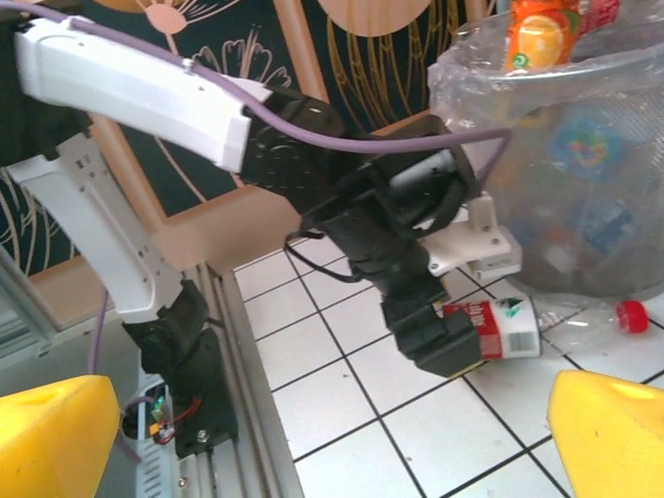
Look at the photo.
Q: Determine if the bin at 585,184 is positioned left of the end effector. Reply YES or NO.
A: NO
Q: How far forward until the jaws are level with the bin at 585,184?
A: approximately 12.8 in
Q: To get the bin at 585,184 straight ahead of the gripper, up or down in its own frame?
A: down
